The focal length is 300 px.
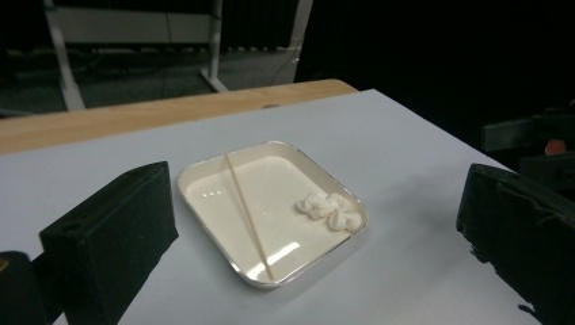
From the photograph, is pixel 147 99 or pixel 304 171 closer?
pixel 304 171

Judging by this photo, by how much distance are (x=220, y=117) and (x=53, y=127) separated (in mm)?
200

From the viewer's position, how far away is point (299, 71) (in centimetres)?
154.8

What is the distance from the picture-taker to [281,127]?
1.393 ft

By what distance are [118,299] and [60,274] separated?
0.015 metres

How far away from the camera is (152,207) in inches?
3.19

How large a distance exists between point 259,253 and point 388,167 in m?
0.233

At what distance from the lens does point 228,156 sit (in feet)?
1.054

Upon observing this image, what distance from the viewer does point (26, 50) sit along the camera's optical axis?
1614 mm

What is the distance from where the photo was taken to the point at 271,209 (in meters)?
0.298

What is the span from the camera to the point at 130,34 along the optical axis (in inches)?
59.72

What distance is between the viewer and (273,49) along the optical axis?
2629 mm

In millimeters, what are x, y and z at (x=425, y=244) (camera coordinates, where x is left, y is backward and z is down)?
(-144, -306, 85)

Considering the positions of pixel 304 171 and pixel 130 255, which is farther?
pixel 304 171

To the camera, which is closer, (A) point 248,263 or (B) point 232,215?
(A) point 248,263

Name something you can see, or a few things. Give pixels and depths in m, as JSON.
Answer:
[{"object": "white tray", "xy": [342, 197], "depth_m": 0.314}, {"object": "soft white wad", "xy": [328, 207], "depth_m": 0.294}]

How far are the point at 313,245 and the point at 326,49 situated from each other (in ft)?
4.012

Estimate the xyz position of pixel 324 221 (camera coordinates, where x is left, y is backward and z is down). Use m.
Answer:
(-0.038, -0.299, 0.060)
